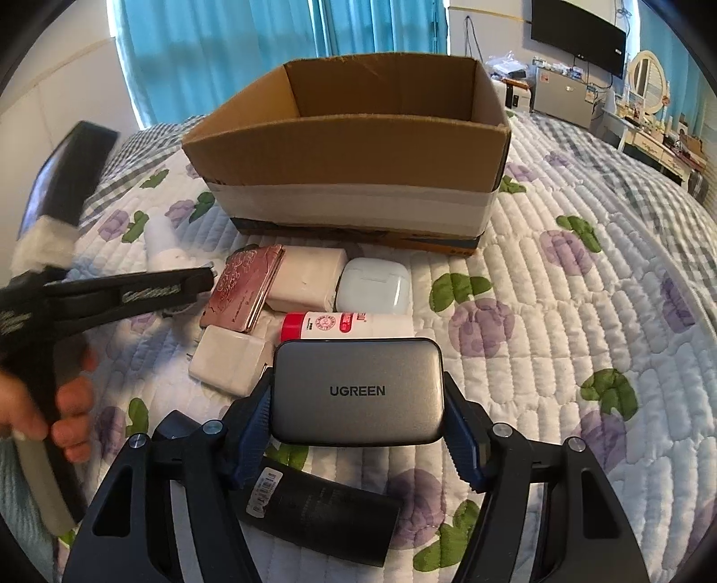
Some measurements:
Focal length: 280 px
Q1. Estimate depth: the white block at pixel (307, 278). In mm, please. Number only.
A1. 187

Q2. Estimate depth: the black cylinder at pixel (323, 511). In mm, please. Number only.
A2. 101

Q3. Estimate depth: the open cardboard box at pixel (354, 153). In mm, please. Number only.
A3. 137

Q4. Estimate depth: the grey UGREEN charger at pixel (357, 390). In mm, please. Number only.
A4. 93

